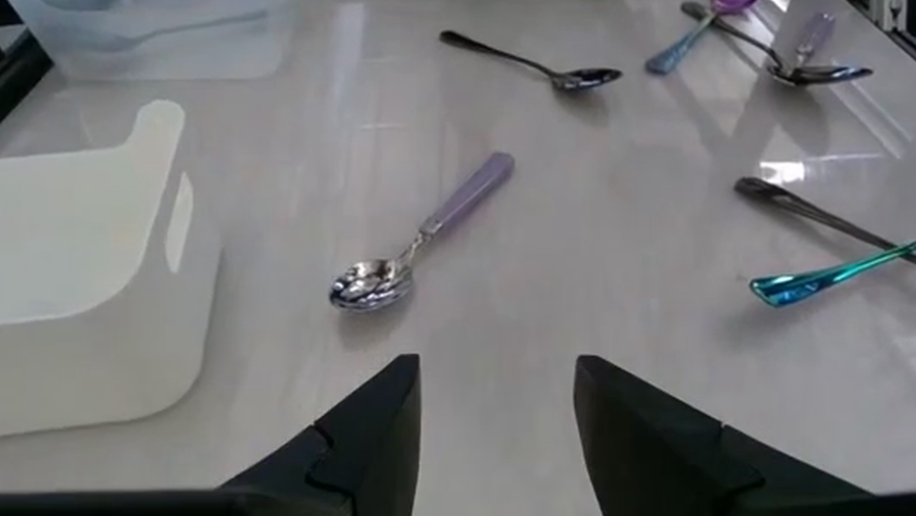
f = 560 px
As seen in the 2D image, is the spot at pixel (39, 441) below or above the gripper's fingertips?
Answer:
below
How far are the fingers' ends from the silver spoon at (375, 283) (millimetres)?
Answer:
189
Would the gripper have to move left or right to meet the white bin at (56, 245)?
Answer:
left
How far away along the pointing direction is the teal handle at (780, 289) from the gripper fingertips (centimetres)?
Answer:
16.5
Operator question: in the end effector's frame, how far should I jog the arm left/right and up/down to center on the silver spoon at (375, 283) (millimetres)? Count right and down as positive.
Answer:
-48, 44
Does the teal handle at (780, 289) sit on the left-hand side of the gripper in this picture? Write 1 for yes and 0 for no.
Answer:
0
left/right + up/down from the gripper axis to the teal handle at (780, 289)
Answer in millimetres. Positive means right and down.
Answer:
157, 42
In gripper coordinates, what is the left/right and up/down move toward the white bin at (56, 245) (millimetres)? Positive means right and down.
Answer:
-232, 31
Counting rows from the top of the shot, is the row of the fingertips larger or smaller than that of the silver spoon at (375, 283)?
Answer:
larger
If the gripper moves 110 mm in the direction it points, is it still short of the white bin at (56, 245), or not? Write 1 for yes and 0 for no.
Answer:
1
